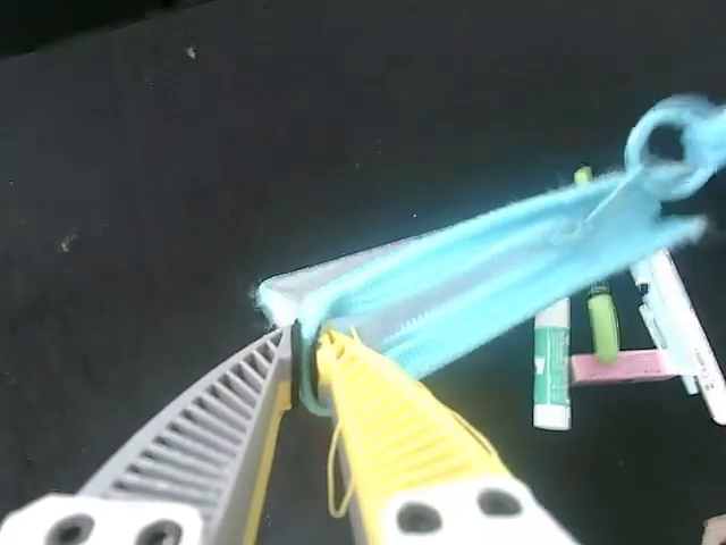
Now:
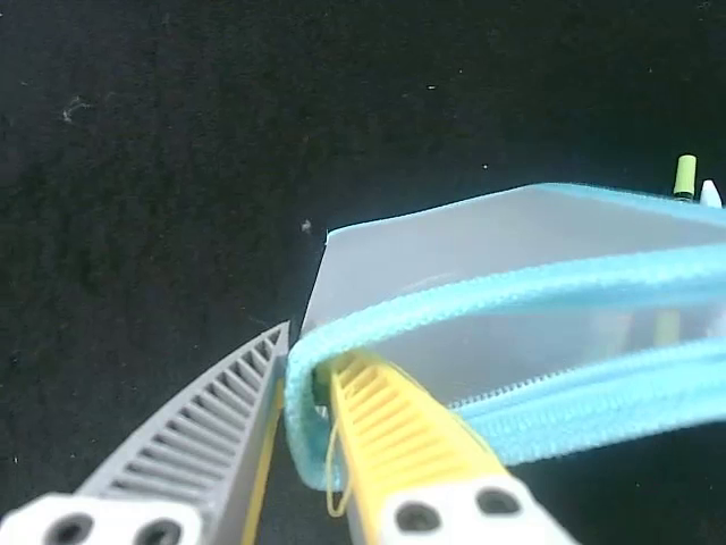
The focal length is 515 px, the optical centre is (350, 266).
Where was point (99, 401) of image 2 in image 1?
hidden
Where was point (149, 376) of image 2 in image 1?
hidden
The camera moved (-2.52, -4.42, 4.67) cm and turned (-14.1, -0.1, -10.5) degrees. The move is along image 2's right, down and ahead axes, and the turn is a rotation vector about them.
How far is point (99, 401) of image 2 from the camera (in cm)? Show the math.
Match in image 1: hidden, so can't triangulate
Estimated depth ≈ 24.8 cm
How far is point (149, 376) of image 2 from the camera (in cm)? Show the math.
Match in image 1: hidden, so can't triangulate
Estimated depth ≈ 24.5 cm
